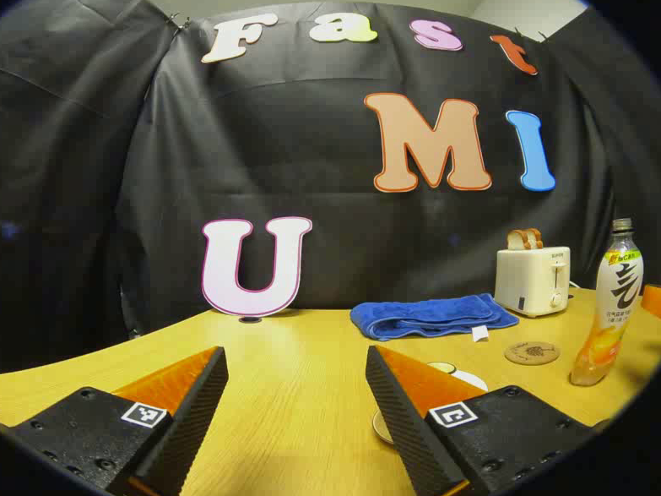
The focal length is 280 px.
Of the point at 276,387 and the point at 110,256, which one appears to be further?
the point at 110,256

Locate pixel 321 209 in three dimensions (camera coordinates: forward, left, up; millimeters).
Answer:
(717, 24, 118)

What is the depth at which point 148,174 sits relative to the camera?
0.639 meters

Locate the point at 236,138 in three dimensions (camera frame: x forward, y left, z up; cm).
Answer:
(72.0, 27.8, 37.7)

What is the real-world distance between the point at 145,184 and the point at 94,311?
0.449 m

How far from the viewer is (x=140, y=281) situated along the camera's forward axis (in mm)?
619

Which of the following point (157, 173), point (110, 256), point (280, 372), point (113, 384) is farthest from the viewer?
point (157, 173)

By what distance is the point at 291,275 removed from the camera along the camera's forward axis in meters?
0.688

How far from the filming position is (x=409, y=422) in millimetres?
73

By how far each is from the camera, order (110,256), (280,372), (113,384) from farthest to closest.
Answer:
(110,256), (280,372), (113,384)

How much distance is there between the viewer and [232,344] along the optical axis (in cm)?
42.5

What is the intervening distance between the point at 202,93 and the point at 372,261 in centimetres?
83.3

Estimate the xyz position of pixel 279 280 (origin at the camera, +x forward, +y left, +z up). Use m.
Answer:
(0.681, 0.131, -0.095)

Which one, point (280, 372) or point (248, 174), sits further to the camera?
point (248, 174)

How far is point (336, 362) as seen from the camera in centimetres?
37.7

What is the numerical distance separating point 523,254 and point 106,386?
31.76 inches

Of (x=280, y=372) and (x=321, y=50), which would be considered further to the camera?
(x=321, y=50)

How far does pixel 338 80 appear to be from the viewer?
668mm

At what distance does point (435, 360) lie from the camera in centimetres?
35.8

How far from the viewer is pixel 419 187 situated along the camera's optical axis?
69.0 cm

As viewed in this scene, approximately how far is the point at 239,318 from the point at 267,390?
1.187 feet

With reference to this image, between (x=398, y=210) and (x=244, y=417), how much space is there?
25.12 inches

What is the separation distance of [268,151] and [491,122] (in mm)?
718
